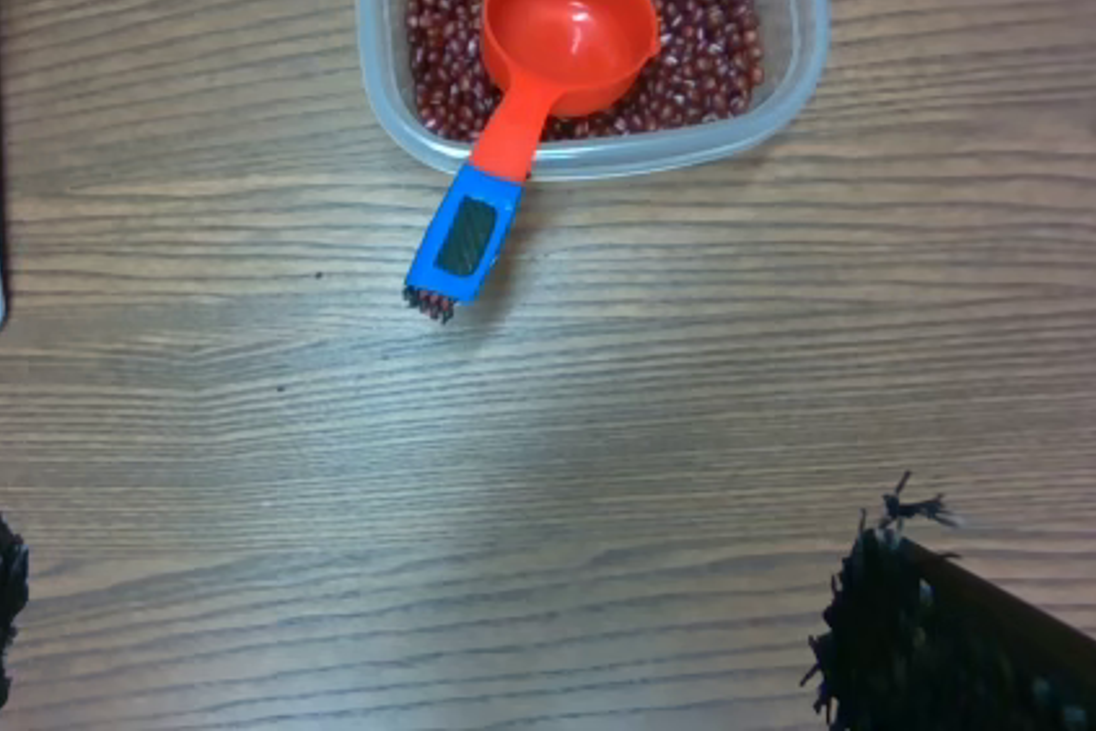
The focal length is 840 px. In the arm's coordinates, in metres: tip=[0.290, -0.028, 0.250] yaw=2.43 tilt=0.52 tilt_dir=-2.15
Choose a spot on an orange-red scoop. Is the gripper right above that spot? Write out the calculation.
Orange-red scoop: pixel (560, 37)
Spot straight below the gripper: (485, 395)
Gap right in the image ≈ 0.030 m
Gap up in the image ≈ 0.143 m
Image right, in the arm's axes = (cos(yaw), sin(yaw)) = (cos(2.43), sin(2.43)) = (-0.757, 0.653)
Image up, in the arm's axes = (-sin(yaw), cos(yaw)) = (-0.653, -0.757)
Move = gap right × image right + gap up × image up = 0.030 × (-0.757, 0.653) + 0.143 × (-0.653, -0.757) = (-0.116, -0.089) m
Goal = tip + move = (0.290, -0.028) + (-0.116, -0.089) = (0.174, -0.117) m
Length of the move = √((-0.116)² + (-0.089)²) = 0.146 m
Lined up (within 0.02 m)? 0.146 ≥ 0.02, so no
